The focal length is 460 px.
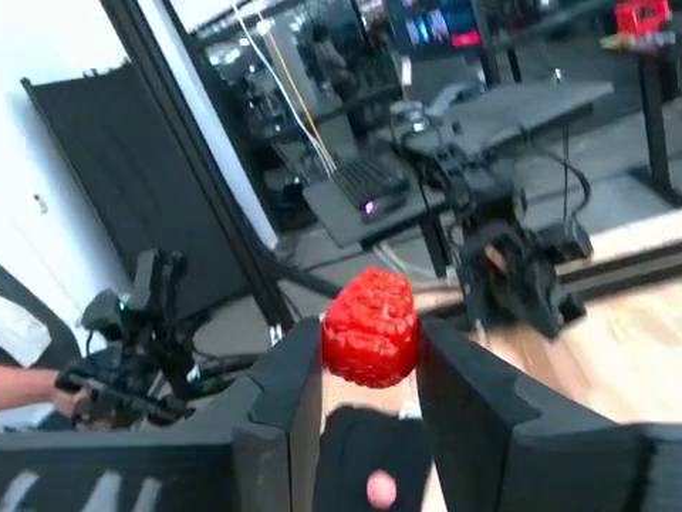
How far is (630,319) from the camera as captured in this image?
0.658 meters

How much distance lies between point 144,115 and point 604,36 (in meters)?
3.210

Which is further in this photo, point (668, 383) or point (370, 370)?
point (668, 383)

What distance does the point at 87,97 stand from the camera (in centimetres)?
292.2

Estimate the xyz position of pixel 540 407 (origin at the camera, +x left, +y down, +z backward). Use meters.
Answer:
(-0.028, 0.021, -0.064)

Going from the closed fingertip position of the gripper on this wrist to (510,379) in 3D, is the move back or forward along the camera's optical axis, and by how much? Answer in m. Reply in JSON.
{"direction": "back", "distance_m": 0.036}

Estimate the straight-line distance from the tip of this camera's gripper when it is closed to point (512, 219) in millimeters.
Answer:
516

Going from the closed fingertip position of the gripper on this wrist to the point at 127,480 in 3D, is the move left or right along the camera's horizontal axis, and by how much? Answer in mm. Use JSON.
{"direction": "left", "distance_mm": 25}

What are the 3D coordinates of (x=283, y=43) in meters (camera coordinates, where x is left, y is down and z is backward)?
(0.487, -1.788, -3.870)

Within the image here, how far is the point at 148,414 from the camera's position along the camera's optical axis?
66.8 cm

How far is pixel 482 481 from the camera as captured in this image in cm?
6.9

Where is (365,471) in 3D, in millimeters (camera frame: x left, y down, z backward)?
(-30, 266, -569)

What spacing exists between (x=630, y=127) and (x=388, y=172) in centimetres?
321.7

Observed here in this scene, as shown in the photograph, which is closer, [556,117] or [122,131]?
[556,117]

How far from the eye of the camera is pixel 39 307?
1930mm

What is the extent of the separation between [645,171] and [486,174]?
2.991 metres

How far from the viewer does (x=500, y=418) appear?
2.43 inches

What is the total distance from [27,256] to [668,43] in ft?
12.078

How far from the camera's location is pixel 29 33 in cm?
281.1

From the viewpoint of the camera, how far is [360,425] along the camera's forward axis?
62.1 cm

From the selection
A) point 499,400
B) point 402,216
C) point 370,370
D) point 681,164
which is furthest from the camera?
point 681,164

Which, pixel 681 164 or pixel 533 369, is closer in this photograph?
pixel 533 369

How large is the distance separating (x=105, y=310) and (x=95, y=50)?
318.1cm

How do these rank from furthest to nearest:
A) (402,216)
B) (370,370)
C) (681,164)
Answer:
1. (681,164)
2. (402,216)
3. (370,370)

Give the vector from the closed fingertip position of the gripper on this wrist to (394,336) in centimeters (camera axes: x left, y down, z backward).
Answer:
(-0.4, -0.2, 0.8)

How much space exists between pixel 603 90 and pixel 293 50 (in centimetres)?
317.2

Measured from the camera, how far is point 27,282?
2.776m
